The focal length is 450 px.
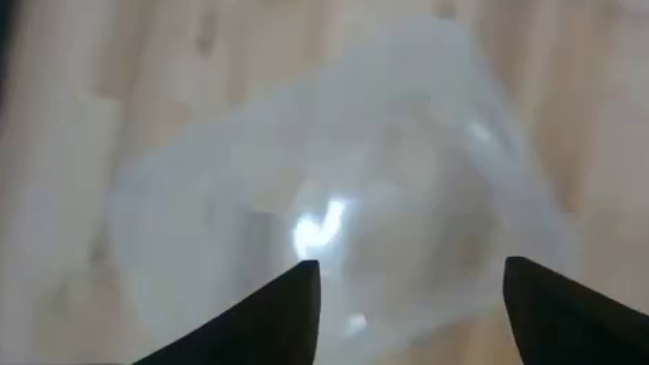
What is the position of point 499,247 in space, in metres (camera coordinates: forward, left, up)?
(0.262, -0.106, -0.039)

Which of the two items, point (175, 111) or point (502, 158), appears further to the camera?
point (175, 111)

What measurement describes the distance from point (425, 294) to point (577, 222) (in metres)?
0.10

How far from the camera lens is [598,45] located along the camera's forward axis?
0.26m

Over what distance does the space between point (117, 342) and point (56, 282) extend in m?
0.06

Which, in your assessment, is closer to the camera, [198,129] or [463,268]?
[463,268]

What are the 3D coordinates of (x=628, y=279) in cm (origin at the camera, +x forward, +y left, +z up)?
(24.5, -17.9, -5.7)

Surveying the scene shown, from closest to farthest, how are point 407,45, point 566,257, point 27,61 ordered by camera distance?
point 566,257, point 407,45, point 27,61

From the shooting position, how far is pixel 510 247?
26.0cm

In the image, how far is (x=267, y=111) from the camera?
0.976 ft

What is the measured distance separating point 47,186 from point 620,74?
378 mm

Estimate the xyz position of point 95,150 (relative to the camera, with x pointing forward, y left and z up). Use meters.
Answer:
(0.319, 0.153, 0.021)

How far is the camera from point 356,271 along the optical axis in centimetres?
27.8

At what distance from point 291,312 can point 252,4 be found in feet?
0.88

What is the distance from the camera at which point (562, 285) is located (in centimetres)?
8.3

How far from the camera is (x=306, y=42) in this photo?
0.972ft

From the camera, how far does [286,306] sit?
79 millimetres

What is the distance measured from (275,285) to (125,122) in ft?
0.86

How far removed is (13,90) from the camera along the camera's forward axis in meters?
0.34

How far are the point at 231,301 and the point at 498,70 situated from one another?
223 millimetres

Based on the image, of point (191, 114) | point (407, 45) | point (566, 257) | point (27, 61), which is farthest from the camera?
point (27, 61)

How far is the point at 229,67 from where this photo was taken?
12.00 inches

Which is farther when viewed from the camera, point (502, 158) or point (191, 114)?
point (191, 114)
